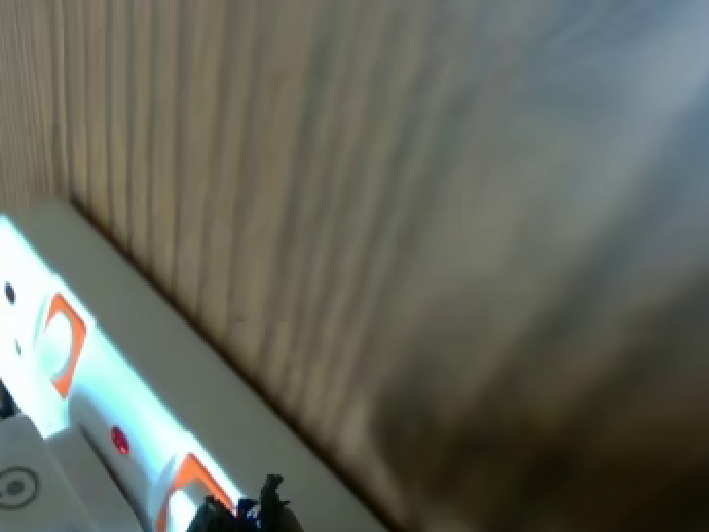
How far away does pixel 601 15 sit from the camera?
0.069m

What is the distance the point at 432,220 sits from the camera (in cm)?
9.1

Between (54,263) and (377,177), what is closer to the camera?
(377,177)

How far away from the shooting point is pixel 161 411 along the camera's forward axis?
0.417 ft

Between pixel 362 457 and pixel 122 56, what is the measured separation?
0.302 ft

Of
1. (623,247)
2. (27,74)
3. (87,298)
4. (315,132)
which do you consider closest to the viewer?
(623,247)

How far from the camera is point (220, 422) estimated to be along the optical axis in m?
0.126

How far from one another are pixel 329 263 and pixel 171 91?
47mm

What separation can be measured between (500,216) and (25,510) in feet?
0.332

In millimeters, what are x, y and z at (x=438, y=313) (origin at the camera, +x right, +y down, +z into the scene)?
(11, 7, 94)

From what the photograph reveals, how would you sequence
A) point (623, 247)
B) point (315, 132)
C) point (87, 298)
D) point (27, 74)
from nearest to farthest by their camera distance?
point (623, 247), point (315, 132), point (87, 298), point (27, 74)

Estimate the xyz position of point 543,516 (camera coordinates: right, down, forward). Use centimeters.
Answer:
(2.5, 3.4, 9.2)

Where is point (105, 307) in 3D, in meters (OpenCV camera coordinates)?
(-0.056, 0.009, 0.145)

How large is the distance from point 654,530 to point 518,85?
5.3cm

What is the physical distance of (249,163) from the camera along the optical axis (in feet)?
0.373

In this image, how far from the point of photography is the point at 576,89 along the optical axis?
0.240 ft

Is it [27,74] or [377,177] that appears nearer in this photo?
[377,177]

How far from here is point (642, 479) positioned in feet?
0.263

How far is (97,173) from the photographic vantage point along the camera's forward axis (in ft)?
0.520

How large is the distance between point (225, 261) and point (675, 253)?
0.081 metres

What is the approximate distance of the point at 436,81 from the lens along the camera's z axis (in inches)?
3.30

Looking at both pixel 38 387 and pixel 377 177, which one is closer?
pixel 377 177

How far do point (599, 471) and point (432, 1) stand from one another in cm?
5.9
